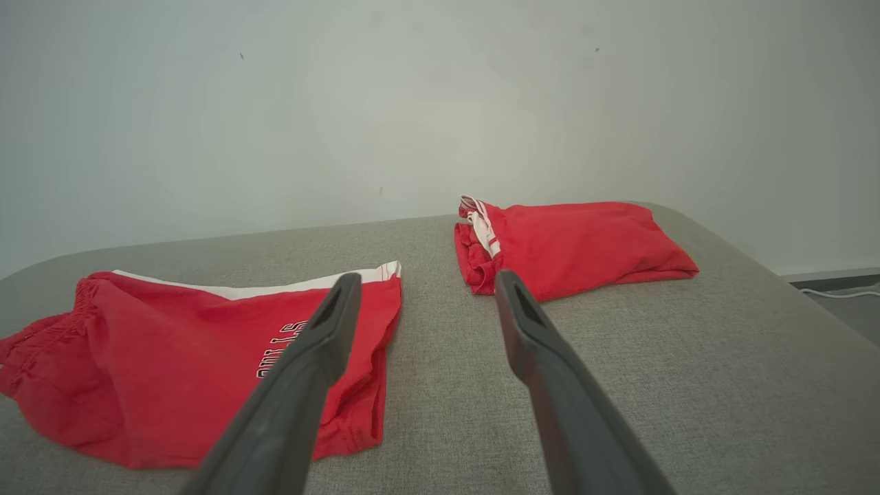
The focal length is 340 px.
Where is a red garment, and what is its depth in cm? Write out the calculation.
Pixel: (575, 248)
Edges: (456, 246), (688, 256)
Span in the image = √((688 − 456)² + (256 − 246)²) = 232 px
Real span ≈ 21.6 cm
Distance = focal length × real span / span in the image = 340 × 21.6 / 232 = 31.7 cm
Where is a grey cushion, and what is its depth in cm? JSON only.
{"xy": [738, 375], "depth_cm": 21.6}
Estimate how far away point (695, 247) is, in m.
0.363
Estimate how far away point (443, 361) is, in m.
0.243
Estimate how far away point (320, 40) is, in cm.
49.6
